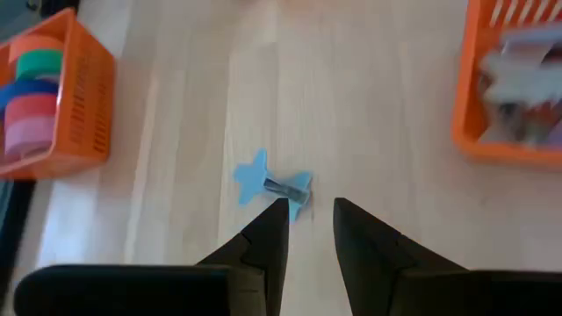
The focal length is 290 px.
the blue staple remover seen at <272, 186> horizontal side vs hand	Left.
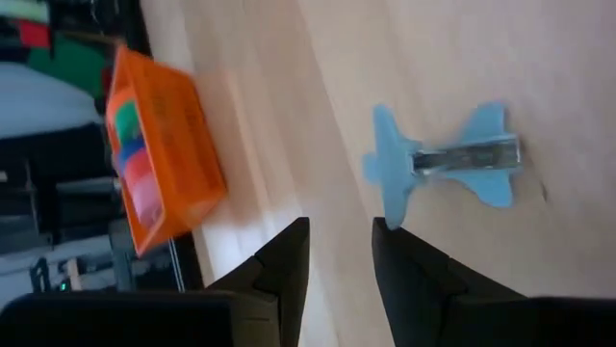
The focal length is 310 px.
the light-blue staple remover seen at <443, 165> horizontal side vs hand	Right.
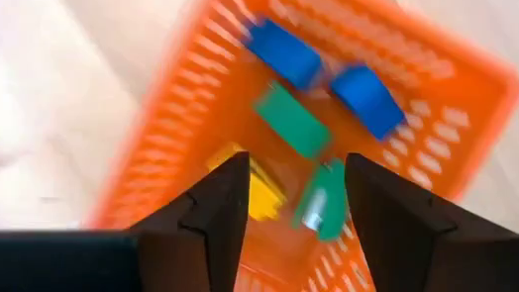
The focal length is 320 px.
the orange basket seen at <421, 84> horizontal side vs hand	Right.
